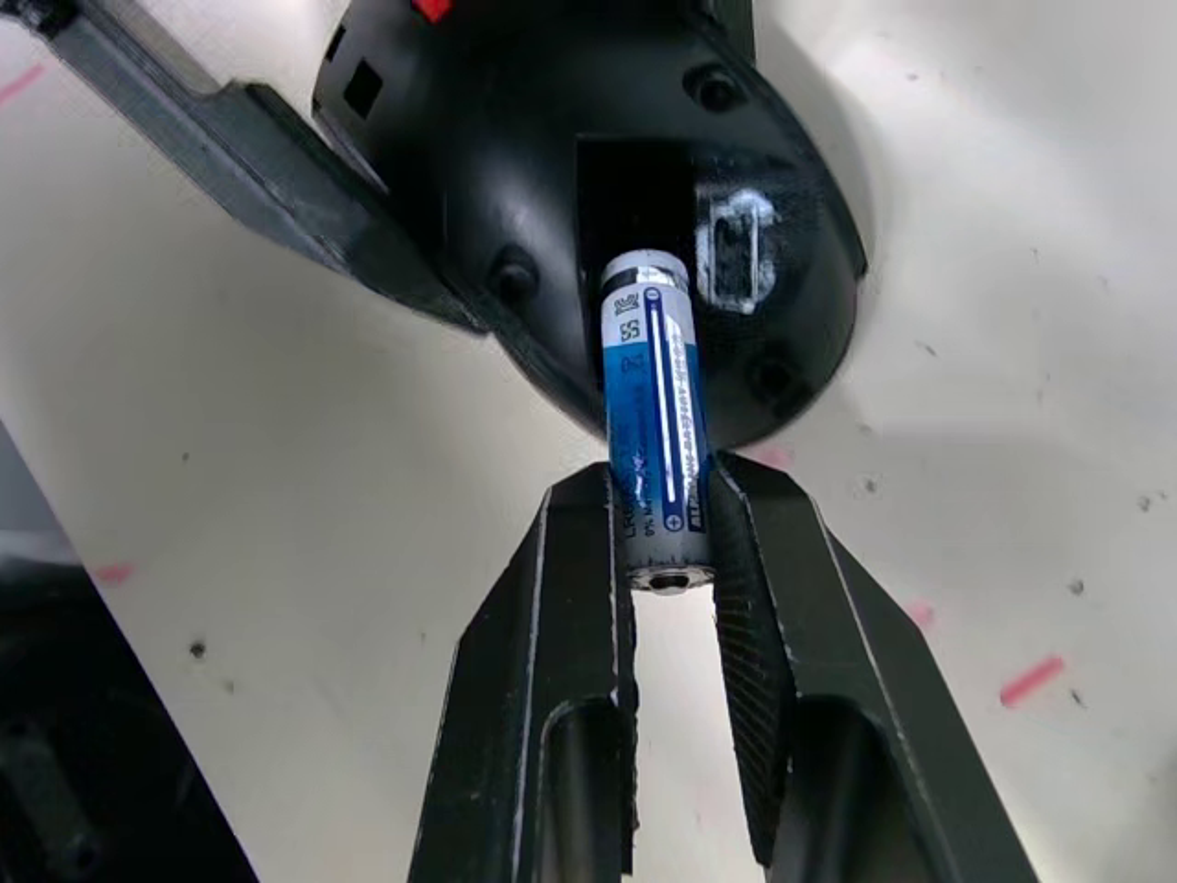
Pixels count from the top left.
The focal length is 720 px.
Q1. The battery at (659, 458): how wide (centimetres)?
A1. 1.3

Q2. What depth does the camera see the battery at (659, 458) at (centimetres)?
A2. 9.4

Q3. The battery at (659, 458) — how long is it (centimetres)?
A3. 4.9

